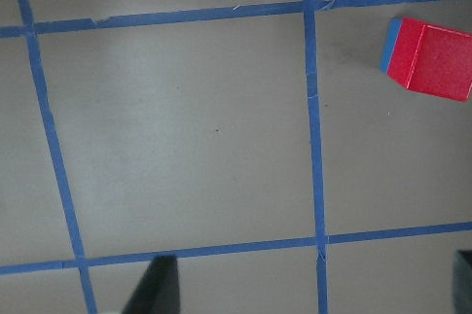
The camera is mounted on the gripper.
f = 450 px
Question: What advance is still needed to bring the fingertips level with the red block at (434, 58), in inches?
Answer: roughly 6.8 in

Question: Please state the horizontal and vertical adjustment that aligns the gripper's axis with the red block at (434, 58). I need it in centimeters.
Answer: right 9.9 cm / up 6.9 cm

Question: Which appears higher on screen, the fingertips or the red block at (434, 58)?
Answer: the red block at (434, 58)

